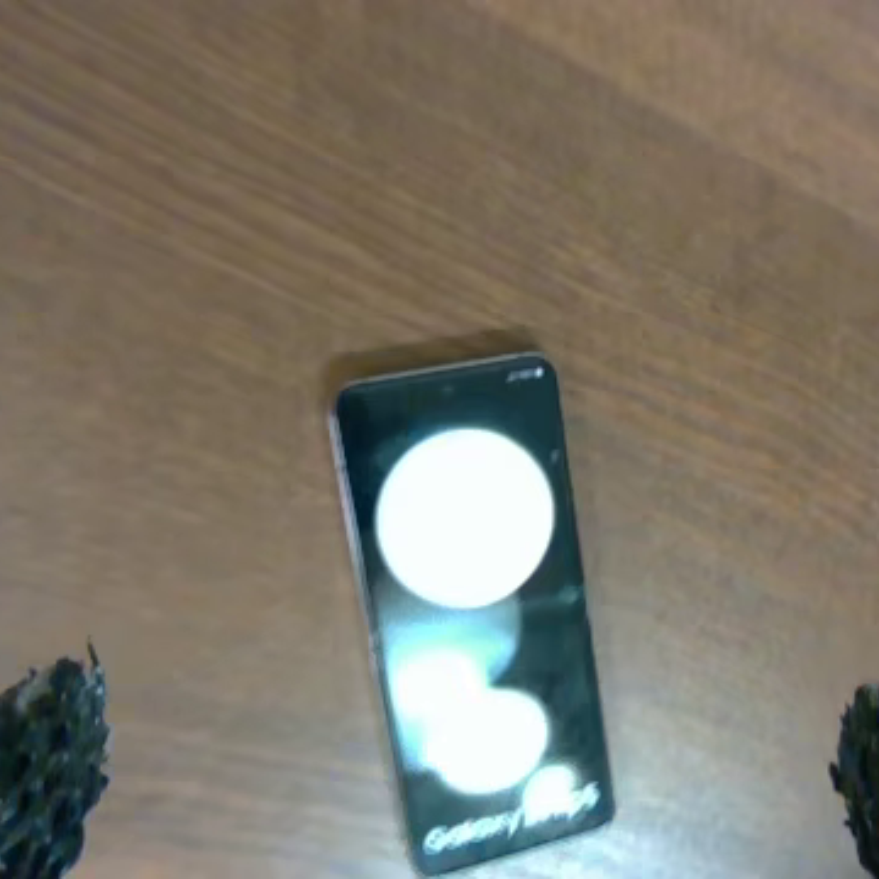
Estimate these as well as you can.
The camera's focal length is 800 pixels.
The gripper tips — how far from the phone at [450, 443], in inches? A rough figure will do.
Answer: about 6 in
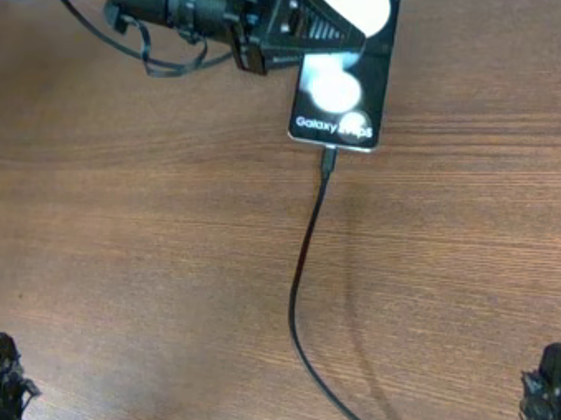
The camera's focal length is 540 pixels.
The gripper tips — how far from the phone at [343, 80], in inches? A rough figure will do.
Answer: about 14 in
